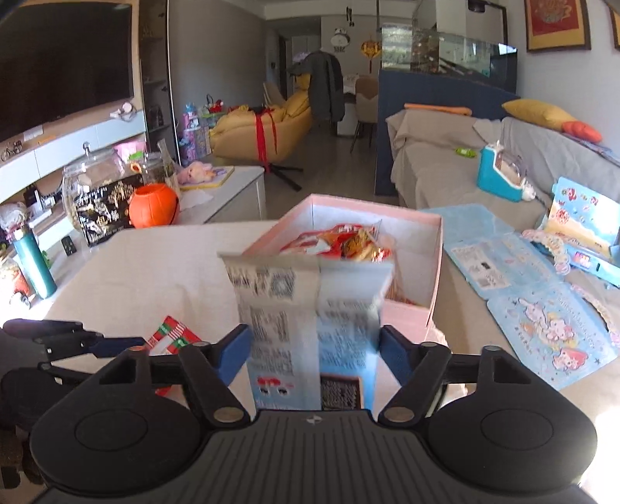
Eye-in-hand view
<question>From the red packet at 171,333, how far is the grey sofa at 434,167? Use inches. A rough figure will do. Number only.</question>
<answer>46</answer>
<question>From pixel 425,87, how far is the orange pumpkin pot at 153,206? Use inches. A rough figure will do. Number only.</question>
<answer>67</answer>
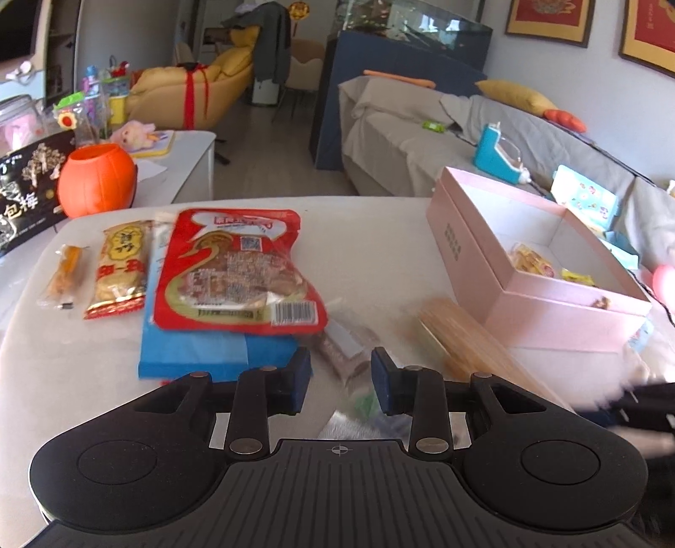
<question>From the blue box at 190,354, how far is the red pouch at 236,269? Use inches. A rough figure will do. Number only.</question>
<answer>2</answer>
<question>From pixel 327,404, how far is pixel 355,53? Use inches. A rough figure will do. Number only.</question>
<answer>73</answer>
